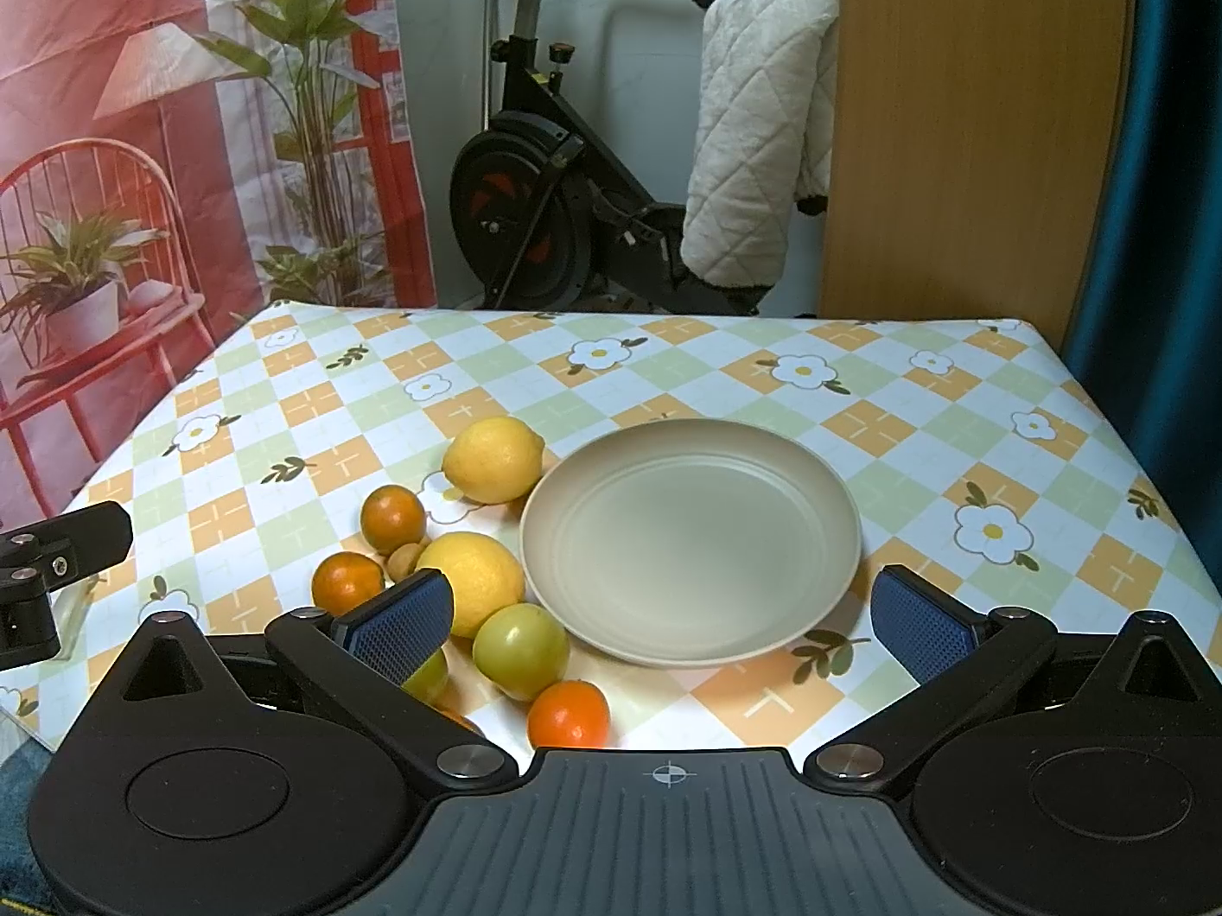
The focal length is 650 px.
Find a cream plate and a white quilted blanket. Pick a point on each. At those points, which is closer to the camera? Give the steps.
Cream plate: at (691, 543), depth ≈ 38.0 cm
White quilted blanket: at (761, 136), depth ≈ 81.0 cm
Comparison: 38.0 < 81.0
Closer to the camera: cream plate
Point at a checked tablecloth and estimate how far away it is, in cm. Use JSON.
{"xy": [908, 422], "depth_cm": 47.5}
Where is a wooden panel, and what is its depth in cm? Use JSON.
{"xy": [976, 75], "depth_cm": 52.4}
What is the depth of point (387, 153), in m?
1.089
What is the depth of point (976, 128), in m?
0.554
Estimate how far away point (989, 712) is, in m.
0.065
